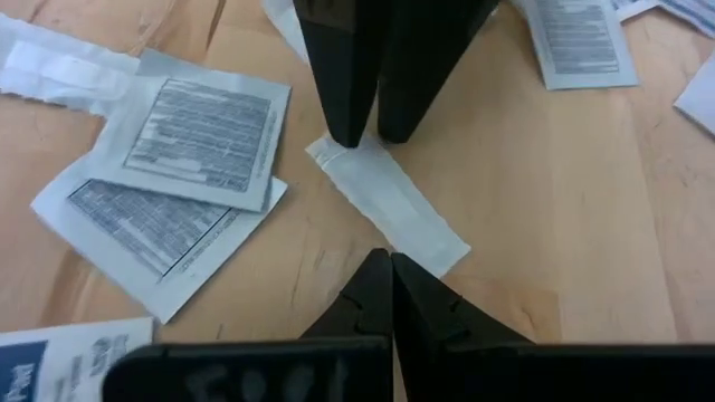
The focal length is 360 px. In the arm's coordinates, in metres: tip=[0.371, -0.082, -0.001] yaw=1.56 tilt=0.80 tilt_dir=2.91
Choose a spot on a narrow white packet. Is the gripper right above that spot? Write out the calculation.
Narrow white packet: at (363, 171)
Where the gripper would land: (393, 267)
Offset right in the image ≈ -0.009 m
Offset up in the image ≈ 0.031 m
Image right, in the arm's axes = (cos(yaw), sin(yaw)) = (cos(1.56), sin(1.56)) = (0.011, 1.000)
Image up, in the arm's axes = (-sin(yaw), cos(yaw)) = (-1.000, 0.011)
Move = offset right · image right + offset up · image up = -0.009 · (0.011, 1.000) + 0.031 · (-1.000, 0.011) = (-0.031, -0.009) m
New position = tip + move = (0.371, -0.082) + (-0.031, -0.009) = (0.340, -0.091) m
Length of the move = √((-0.031)² + (-0.009)²) = 0.032 m
Lined up (within 0.02 m)? 0.032 ≥ 0.02, so no
